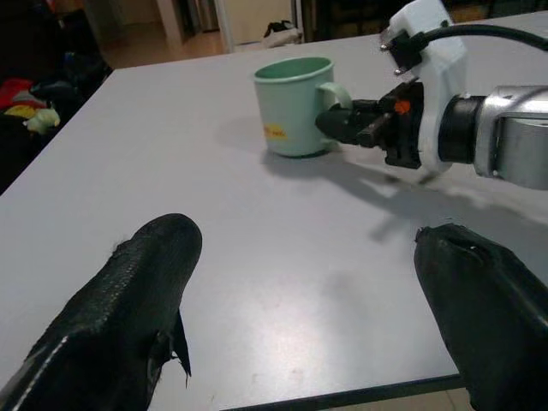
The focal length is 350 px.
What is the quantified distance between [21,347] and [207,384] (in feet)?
0.43

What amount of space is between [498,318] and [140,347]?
68 mm

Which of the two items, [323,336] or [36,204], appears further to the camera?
[36,204]

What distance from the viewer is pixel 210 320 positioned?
226 mm

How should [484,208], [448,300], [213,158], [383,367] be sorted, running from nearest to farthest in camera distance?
[448,300] → [383,367] → [484,208] → [213,158]

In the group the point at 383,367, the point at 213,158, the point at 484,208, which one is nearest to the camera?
the point at 383,367

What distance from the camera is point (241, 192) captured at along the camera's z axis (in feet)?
1.09

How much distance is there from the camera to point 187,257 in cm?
9.0

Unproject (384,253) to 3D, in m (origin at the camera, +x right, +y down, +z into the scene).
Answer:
(0.077, 0.033, 0.251)

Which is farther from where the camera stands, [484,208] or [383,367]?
[484,208]

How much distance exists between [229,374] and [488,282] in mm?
168

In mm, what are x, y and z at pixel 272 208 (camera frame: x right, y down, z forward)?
(-4, 1, 308)

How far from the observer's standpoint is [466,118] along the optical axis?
234mm

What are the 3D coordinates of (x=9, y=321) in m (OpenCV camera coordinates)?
(-0.187, 0.079, 0.241)

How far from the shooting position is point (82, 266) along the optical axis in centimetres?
27.5

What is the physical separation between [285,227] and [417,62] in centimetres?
15.3

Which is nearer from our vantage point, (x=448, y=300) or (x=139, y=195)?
(x=448, y=300)

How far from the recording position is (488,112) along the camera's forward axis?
0.22 meters

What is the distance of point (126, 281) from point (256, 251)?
0.670 feet

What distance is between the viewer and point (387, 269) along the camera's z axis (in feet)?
0.79

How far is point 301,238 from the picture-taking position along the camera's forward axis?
0.27 m

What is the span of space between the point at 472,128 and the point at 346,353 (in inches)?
6.59

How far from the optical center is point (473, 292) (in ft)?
0.24
